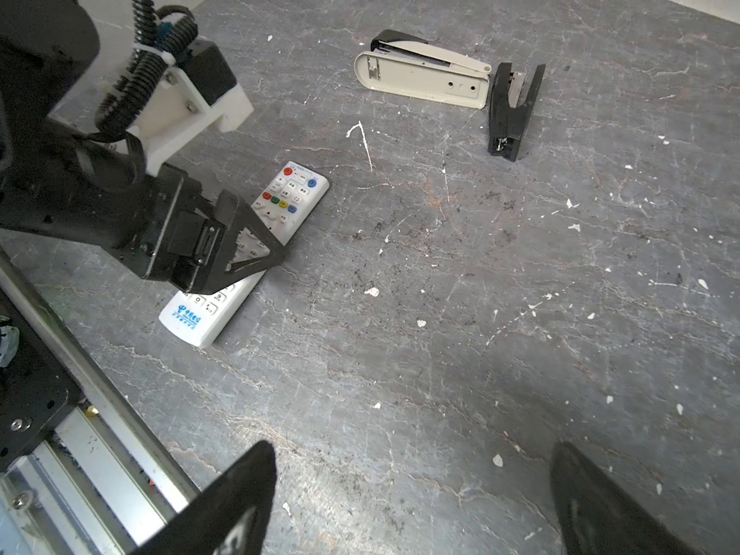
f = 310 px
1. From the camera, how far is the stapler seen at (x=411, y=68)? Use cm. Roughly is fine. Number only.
35
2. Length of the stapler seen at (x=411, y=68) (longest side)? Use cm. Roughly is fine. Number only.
15
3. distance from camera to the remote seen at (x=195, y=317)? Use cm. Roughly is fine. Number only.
27
